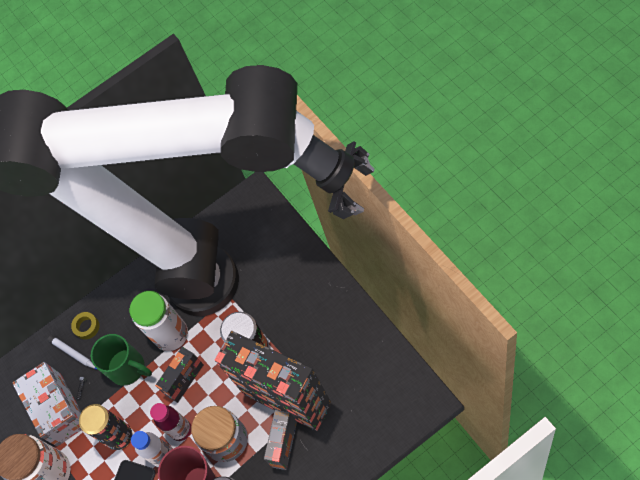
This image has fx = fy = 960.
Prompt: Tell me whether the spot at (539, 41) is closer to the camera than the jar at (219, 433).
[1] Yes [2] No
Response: [2]

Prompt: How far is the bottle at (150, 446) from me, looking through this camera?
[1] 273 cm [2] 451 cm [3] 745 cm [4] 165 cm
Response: [4]

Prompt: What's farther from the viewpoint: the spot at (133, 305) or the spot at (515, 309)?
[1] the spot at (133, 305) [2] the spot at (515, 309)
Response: [2]

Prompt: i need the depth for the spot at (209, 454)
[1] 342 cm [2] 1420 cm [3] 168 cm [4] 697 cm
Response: [3]

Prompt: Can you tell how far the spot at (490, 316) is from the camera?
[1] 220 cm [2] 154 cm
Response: [2]

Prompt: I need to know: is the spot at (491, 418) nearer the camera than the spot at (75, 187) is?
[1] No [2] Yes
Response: [1]

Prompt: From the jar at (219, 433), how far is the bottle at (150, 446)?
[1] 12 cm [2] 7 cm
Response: [1]

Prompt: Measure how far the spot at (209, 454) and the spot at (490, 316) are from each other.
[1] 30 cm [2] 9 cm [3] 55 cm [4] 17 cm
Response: [3]

